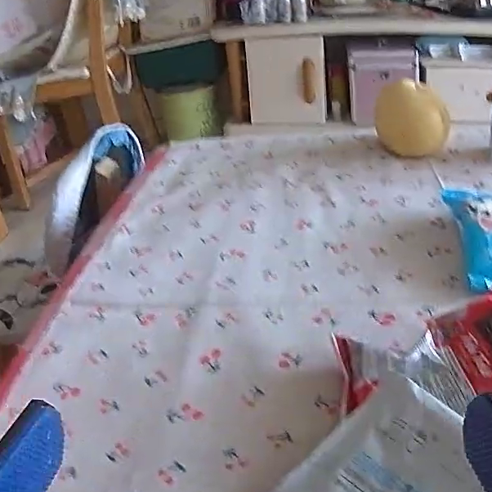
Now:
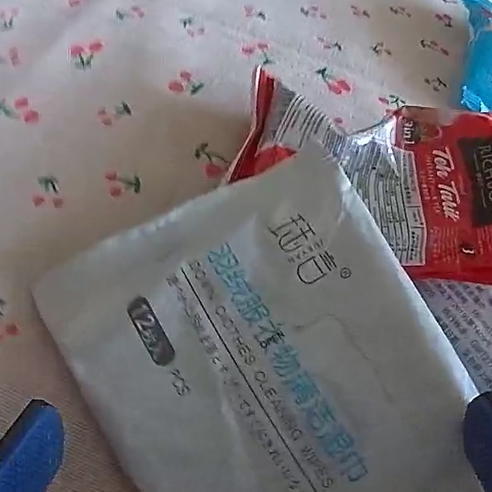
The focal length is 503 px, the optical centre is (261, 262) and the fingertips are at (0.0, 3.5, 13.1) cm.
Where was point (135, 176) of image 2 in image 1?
[285, 432]
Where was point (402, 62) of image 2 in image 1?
[422, 277]
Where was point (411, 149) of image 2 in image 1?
[447, 345]
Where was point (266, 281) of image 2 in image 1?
[390, 461]
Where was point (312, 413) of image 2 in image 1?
out of view
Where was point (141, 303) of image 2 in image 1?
out of view
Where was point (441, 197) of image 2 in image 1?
[476, 365]
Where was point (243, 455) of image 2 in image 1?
out of view
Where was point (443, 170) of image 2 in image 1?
[472, 347]
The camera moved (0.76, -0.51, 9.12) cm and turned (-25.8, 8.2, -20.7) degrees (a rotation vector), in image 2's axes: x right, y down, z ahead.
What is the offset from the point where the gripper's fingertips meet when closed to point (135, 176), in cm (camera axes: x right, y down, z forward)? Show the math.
Match in image 1: (285, 432)
Lens distortion: small
With the camera's turn undone = (285, 432) rotated by (25.8, -8.2, 20.7) degrees = (194, 189)
Parallax in x = 194 - 135 = 59 px
Pixels from centre = 194 - 261 = -67 px
Depth = (focal length · move right - pixels from centre · move ahead) / parallax = (503 · 0.76 - (-67) · 9.12) / 59 = (382.28 - (-611.04)) / 59 = 993.32 / 59 = 16.8 cm
Right of the camera ≈ -4.4 cm
Down from the camera ≈ -2.9 cm
From the fingertips = (right, down, depth) - fingertips = (-4.4, -2.9, 16.8) - (0.0, 3.5, 13.1) = (-4.4, -6.4, 3.7) cm
Between the fingers? no
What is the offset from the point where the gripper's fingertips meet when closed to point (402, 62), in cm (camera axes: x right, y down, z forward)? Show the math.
Match in image 1: (422, 277)
Lens distortion: too large to triangulate
Estimated depth ≈ 23.6 cm
Right of the camera ≈ 7.2 cm
Down from the camera ≈ -10.2 cm
From the fingertips = (right, down, depth) - fingertips = (7.2, -10.2, 23.6) - (0.0, 3.5, 13.1) = (7.2, -13.7, 10.5) cm
Between the fingers? no
